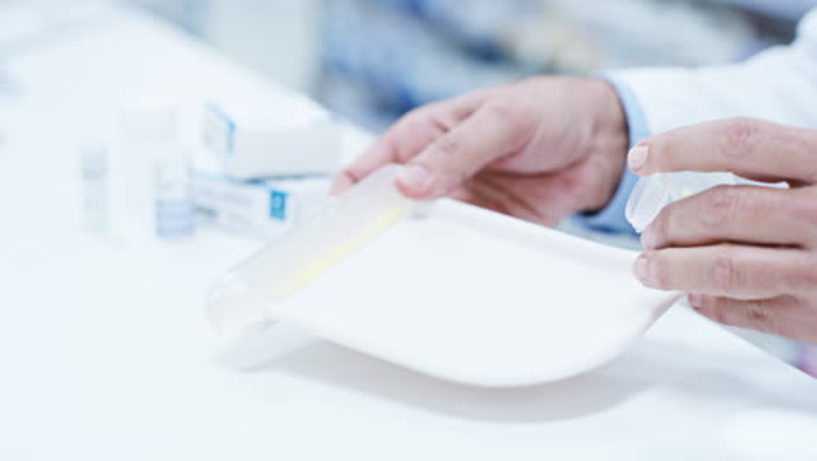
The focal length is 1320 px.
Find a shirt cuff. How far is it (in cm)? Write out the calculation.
Pixel: (629, 178)
Opposite edges: (608, 231), (631, 89)
Size in the image = √((631 - 608)² + (231 - 89)²) = 144 px
Physical size ≈ 7.9 cm
Distance = focal length · physical size / size in the image = 1320 · 7.9 / 144 = 72.4 cm
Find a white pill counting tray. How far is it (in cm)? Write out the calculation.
Pixel: (442, 288)
Opposite edges: (226, 275), (662, 313)
Size in the image = √((662 - 226)² + (313 - 275)²) = 438 px
Physical size ≈ 18.8 cm
Distance = focal length · physical size / size in the image = 1320 · 18.8 / 438 = 56.7 cm
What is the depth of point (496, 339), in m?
0.54
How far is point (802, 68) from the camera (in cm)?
70.3
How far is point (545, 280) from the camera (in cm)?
57.8
